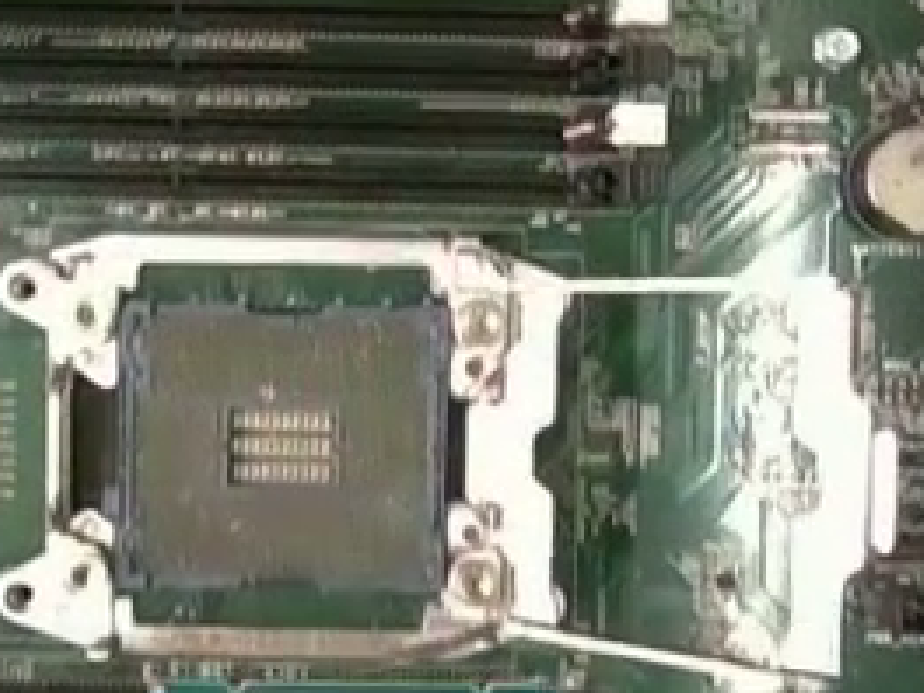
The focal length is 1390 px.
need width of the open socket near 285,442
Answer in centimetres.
8.6
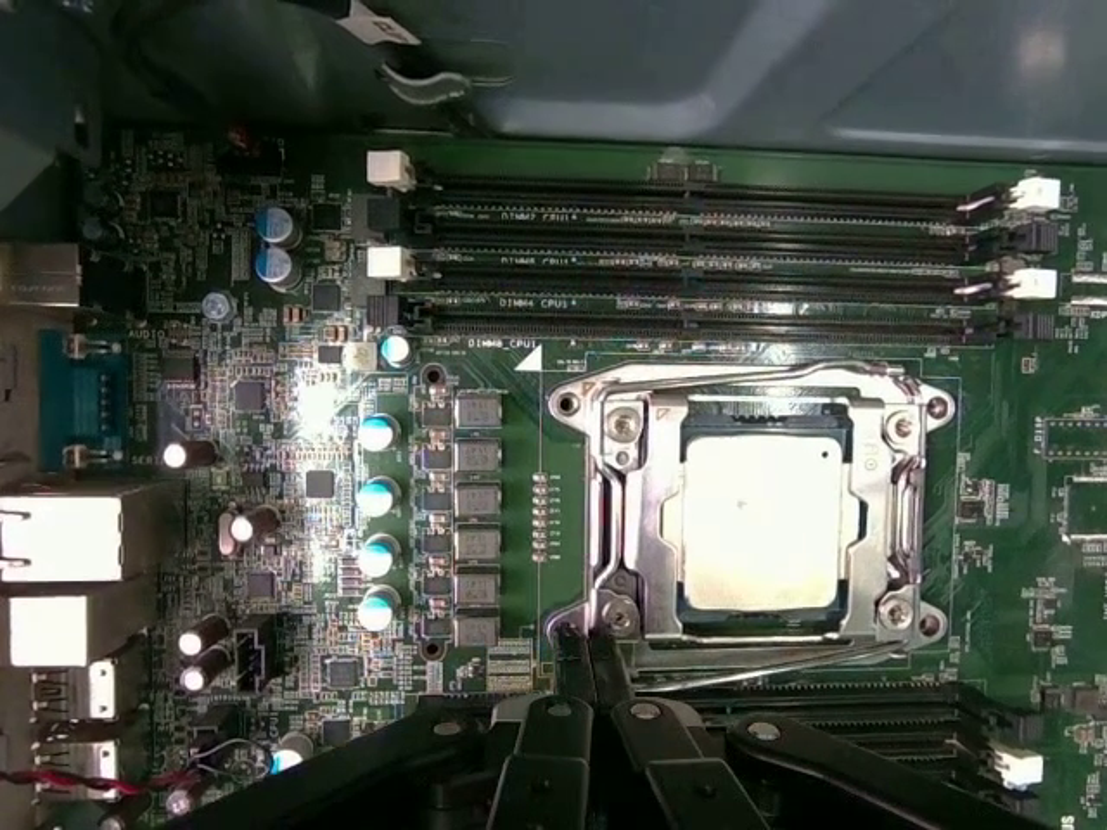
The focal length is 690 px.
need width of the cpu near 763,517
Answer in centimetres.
4.0
